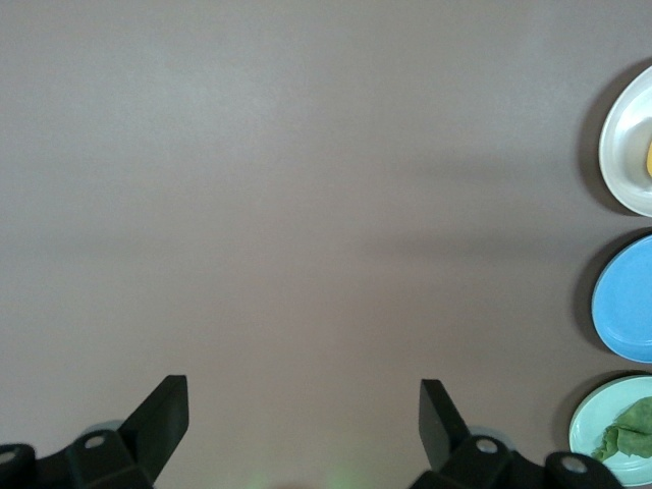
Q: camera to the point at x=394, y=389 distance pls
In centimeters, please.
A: roughly 61.4 cm
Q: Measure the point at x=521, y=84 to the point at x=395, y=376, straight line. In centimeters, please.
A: roughly 44.0 cm
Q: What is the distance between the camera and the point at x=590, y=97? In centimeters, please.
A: roughly 48.6 cm
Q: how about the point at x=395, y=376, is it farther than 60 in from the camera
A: no
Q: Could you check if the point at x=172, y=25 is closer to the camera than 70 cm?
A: yes
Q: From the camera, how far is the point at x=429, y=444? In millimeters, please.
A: roughly 135 mm
